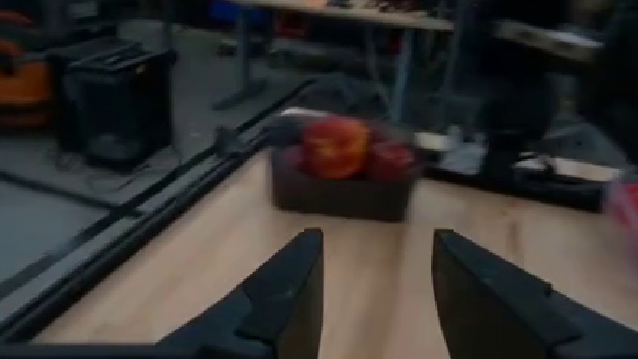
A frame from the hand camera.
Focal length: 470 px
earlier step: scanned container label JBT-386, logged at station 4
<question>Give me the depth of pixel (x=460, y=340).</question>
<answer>0.3 feet.</answer>
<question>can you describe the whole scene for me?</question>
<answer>two dark gripper fingers reach over a light wooden tabletop with a dark container of reddish, fruit-like items on it. behind it is a dim, cluttered room with another table and a black boxy object on the floor. the image is quite blurry.</answer>
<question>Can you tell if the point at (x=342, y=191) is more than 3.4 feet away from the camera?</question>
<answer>No.</answer>
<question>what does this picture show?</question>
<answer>a blurry view past two dark gripper fingers towards a dark container holding red and orange round items on a light wooden surface.</answer>
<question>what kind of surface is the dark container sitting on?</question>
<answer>a light wooden tabletop</answer>
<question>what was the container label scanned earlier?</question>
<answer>JBT-386</answer>
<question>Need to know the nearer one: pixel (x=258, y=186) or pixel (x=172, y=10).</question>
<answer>Pixel (x=258, y=186).</answer>
